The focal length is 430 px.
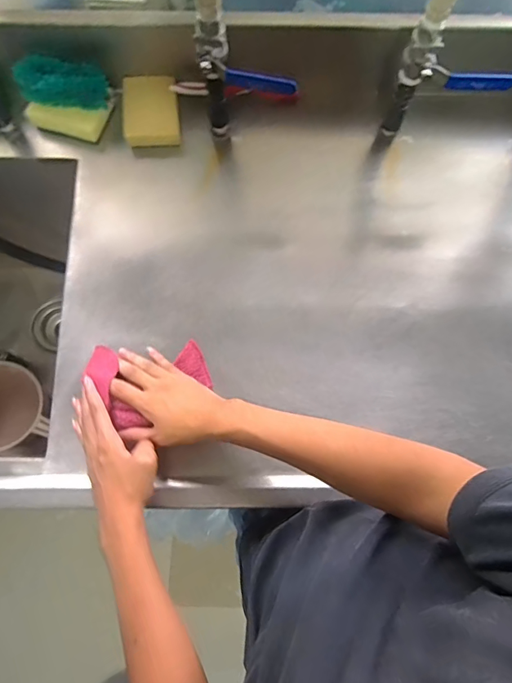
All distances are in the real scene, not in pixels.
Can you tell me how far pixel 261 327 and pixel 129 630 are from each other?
365 millimetres

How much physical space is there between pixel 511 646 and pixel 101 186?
25.96 inches

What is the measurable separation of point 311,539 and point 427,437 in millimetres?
216

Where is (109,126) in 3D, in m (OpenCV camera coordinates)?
(-0.215, -0.314, 0.648)

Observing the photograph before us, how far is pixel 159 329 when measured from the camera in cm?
56.8

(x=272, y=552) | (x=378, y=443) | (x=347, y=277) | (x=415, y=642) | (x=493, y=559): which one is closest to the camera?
(x=415, y=642)

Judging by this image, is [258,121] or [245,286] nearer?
[245,286]

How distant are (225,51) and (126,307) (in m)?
0.328

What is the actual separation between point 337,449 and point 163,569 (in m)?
1.043

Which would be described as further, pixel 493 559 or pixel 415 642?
pixel 493 559

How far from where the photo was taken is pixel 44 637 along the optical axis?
1.230m

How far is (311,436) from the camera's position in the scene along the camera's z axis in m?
0.409

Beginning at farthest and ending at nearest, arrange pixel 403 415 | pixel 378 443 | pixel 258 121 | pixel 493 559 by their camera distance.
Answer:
pixel 258 121 > pixel 403 415 > pixel 378 443 > pixel 493 559

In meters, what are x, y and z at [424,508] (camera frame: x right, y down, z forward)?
(0.139, 0.138, 0.343)

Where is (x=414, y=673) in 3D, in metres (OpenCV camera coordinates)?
(0.085, 0.178, 0.217)

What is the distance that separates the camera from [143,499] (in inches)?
17.65

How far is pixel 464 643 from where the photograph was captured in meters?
0.218

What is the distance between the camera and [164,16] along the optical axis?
614 millimetres

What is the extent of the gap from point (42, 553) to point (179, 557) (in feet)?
1.498

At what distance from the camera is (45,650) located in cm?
122.0

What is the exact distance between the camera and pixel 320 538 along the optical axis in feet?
1.315

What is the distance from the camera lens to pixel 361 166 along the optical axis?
678 millimetres

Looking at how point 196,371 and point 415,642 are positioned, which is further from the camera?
point 196,371
